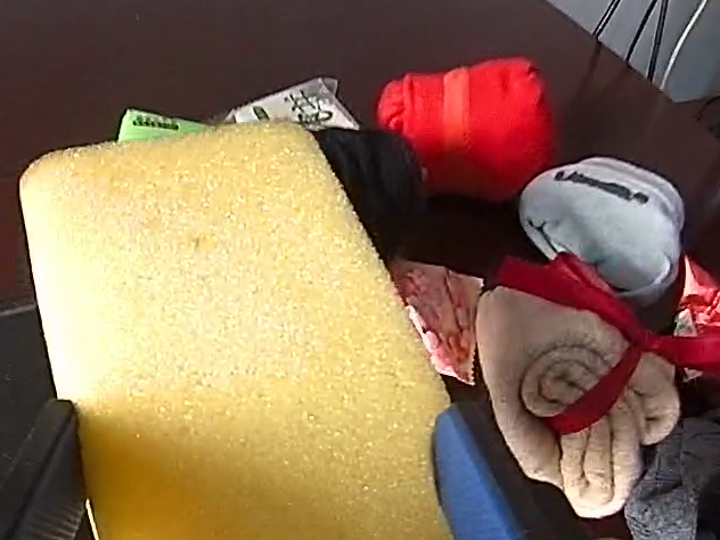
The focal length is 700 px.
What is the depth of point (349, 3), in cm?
45.4
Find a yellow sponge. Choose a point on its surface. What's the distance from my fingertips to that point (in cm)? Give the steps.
Where the fingertips would meet: at (257, 414), depth: about 13.1 cm
Yellow sponge: at (243, 370), depth: about 11.3 cm
Forward = object depth - fingertip depth = 11.3 - 13.1 = -1.8 cm
Right of the fingertips: about -0.2 cm
Down from the fingertips: about -1.2 cm
Total distance = sqrt(forward^2 + right^2 + down^2) = sqrt((-1.8)^2 + (-0.2)^2 + (-1.2)^2) = 2.2 cm
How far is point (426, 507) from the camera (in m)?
0.106
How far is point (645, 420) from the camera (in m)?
0.184
